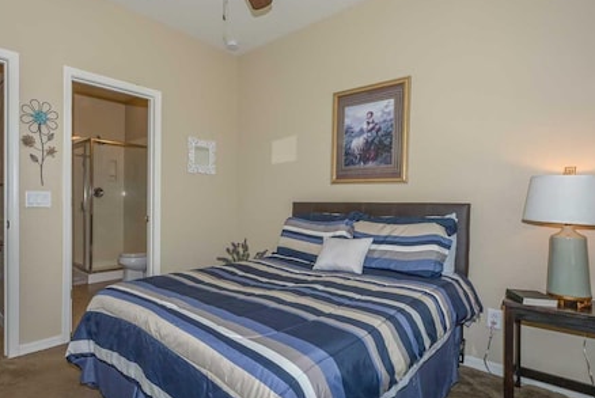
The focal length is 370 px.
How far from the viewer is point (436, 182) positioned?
9.45ft

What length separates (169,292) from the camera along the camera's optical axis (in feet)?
5.91

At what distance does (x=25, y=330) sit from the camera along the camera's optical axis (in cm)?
244

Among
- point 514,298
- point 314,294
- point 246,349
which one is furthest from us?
point 514,298

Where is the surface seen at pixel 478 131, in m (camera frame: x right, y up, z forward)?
(1.20, 0.46, 2.72)

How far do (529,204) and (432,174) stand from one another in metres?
0.74

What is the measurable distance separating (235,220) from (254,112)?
1.24 meters

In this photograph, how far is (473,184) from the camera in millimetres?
2740

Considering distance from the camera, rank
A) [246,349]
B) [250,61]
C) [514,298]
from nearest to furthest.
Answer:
[246,349]
[514,298]
[250,61]

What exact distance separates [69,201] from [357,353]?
2485 millimetres

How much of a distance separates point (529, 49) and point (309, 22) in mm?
1793

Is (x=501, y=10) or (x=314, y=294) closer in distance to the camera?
(x=314, y=294)

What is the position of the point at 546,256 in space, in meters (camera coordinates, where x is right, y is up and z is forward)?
(1.47, -0.35, 2.48)

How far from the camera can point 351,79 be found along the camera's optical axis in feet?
10.8

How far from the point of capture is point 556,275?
2170 millimetres

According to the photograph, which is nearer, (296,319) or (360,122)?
(296,319)

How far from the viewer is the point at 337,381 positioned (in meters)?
1.21

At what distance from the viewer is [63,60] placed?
8.78 ft

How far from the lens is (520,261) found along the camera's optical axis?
2563 mm

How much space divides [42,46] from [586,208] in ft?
11.7

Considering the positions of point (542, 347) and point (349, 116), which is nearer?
point (542, 347)

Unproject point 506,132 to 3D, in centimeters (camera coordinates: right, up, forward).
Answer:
(132, 43, 263)

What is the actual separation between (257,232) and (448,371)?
2.24 metres
